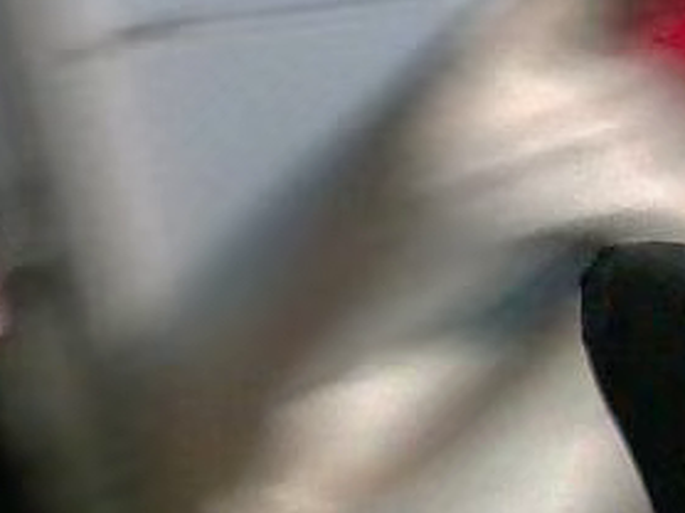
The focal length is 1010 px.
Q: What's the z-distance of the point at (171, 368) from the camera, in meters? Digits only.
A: 0.386
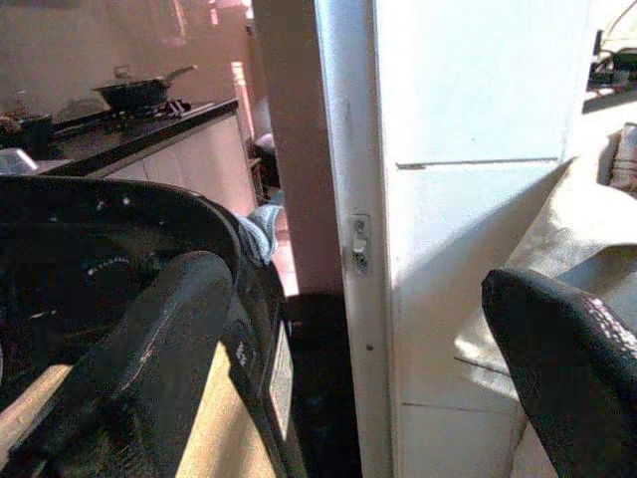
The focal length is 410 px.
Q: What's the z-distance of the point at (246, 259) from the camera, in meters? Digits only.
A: 0.262
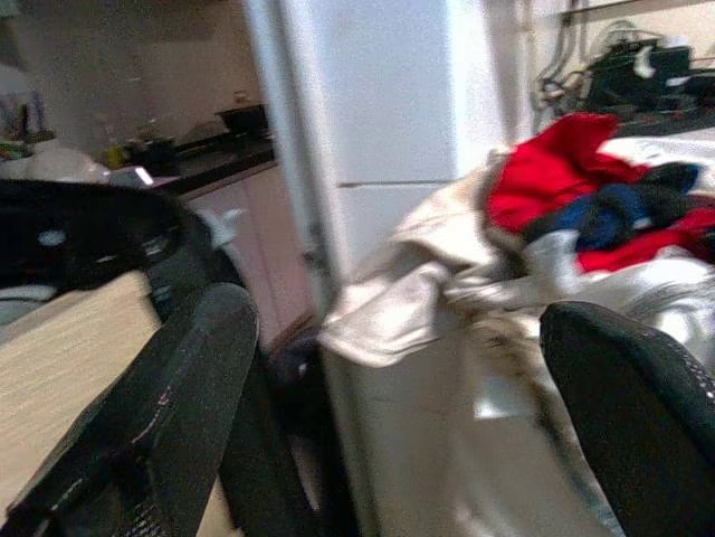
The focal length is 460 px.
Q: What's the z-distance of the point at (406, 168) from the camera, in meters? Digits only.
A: 0.420
